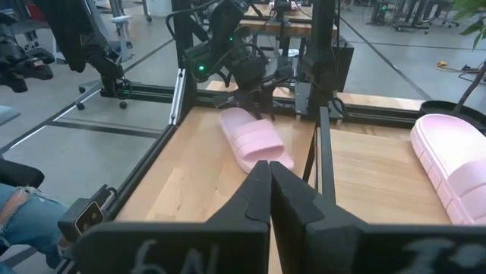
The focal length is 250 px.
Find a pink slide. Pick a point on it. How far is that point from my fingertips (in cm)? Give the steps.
Where the fingertips would meet: at (265, 178), depth ~ 10.9 cm
Pink slide: at (254, 139), depth ~ 50.6 cm
Ahead = object depth - fingertip depth = 50.6 - 10.9 = 39.7 cm
Right of the fingertips ~ 1.4 cm
Down from the fingertips ~ -1.1 cm
Total distance = sqrt(ahead**2 + right**2 + down**2) = sqrt(39.7**2 + 1.4**2 + (-1.1)**2) = 39.7 cm
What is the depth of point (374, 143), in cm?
33.0
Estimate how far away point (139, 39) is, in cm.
420.5
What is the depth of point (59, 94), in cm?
255.1
